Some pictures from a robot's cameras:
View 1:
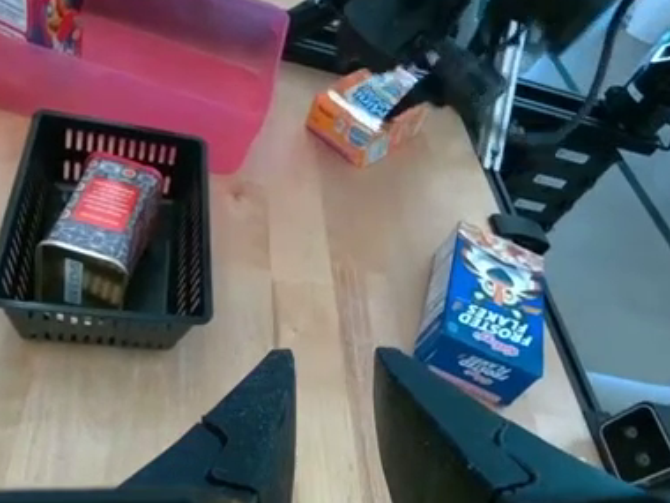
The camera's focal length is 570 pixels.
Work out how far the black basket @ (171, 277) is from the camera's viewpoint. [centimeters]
35.8cm

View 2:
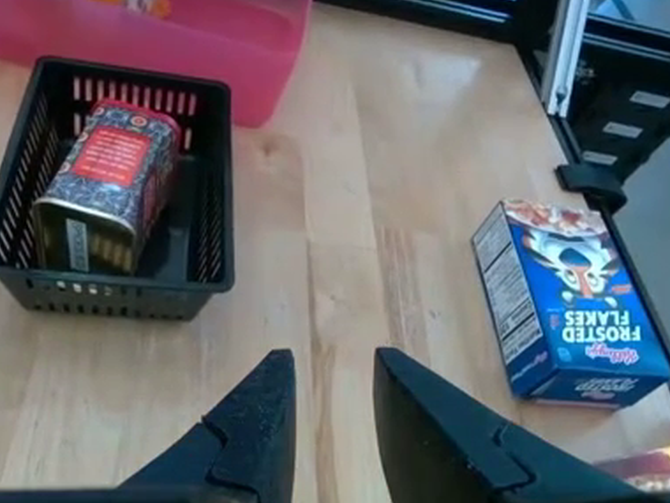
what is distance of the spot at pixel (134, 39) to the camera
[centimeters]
35.0cm

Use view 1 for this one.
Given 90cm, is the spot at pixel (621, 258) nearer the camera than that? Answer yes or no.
No

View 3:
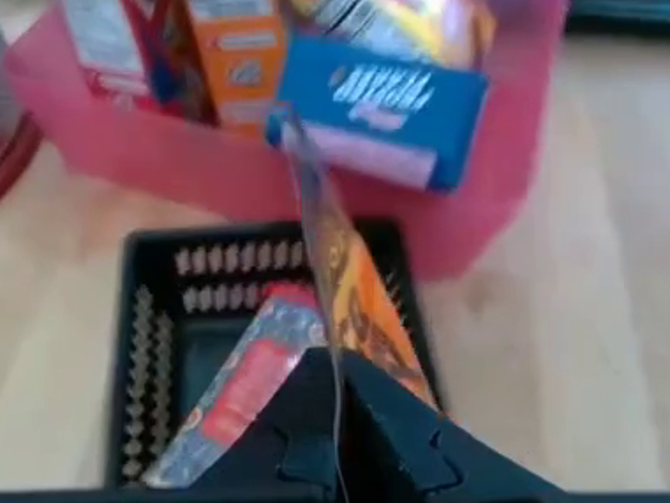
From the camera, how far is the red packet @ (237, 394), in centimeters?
17.3cm

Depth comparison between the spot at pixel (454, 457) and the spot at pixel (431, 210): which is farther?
The spot at pixel (431, 210)

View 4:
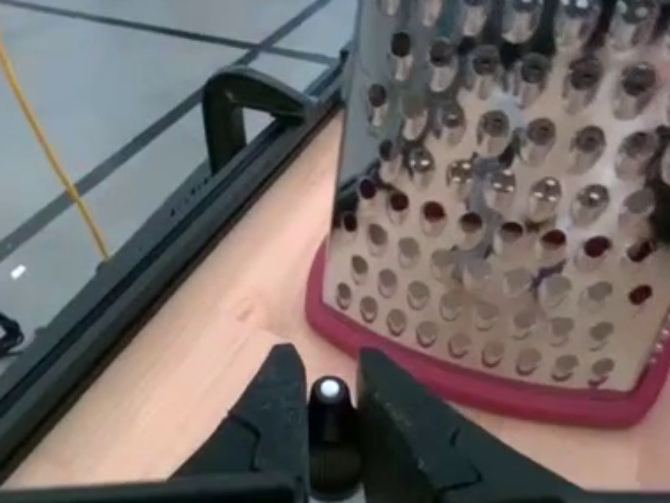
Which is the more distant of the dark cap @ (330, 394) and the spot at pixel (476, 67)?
The spot at pixel (476, 67)

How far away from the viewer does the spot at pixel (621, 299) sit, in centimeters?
19.6cm

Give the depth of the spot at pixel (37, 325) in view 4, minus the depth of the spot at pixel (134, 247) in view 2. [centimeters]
103.8cm

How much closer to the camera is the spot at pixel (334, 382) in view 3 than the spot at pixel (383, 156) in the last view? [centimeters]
10.5cm

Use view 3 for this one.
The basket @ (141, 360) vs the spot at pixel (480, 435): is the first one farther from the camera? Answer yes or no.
No

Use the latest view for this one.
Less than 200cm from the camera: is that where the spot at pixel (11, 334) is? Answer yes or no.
Yes

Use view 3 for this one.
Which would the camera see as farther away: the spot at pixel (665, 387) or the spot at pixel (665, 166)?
The spot at pixel (665, 166)

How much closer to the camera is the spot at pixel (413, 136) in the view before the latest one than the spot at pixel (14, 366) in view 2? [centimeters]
5.4cm

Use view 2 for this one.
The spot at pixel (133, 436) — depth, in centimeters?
25.1cm

